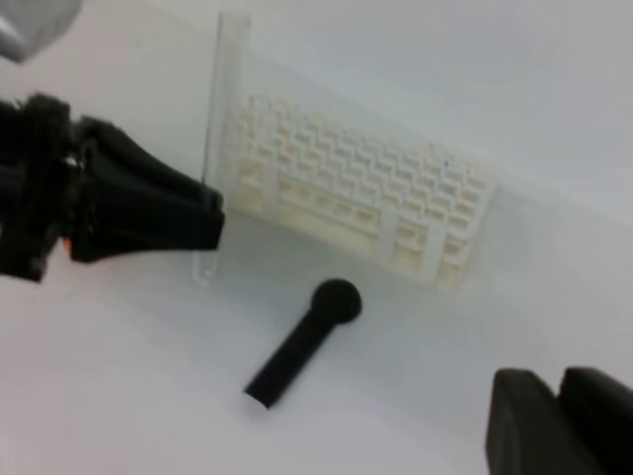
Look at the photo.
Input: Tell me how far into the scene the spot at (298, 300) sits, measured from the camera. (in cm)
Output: 46.8cm
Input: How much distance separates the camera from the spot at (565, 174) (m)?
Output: 0.541m
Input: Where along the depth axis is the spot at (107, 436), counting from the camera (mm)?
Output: 394mm
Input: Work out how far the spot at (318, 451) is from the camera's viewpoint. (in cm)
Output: 39.0cm
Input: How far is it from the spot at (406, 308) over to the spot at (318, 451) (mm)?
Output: 135mm
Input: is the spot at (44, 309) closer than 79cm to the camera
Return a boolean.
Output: true
